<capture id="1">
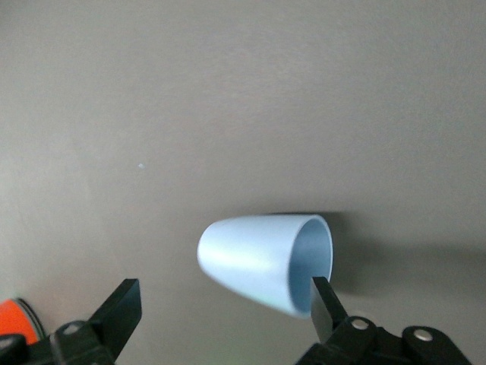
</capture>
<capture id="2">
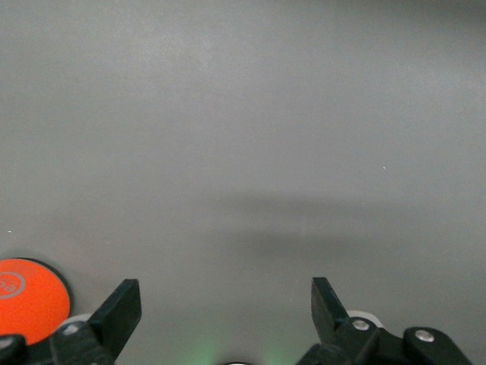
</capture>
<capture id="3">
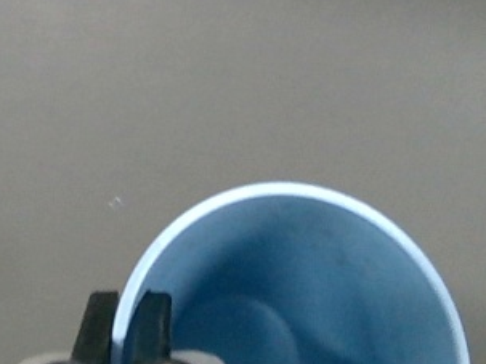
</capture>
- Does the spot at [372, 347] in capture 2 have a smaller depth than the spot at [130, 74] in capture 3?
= Yes
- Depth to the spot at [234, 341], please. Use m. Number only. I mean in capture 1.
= 0.363
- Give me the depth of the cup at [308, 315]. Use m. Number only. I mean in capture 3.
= 0.202
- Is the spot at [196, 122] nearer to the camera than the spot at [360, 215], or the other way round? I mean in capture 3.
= spot at [360, 215]
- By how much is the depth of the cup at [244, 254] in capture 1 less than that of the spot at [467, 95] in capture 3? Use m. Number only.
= 0.296
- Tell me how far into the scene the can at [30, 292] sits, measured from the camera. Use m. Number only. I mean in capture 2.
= 0.521
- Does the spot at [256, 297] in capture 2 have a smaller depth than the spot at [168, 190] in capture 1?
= No
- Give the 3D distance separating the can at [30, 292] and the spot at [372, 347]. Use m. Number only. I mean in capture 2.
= 0.617
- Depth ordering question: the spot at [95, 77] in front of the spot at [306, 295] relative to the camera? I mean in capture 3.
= No
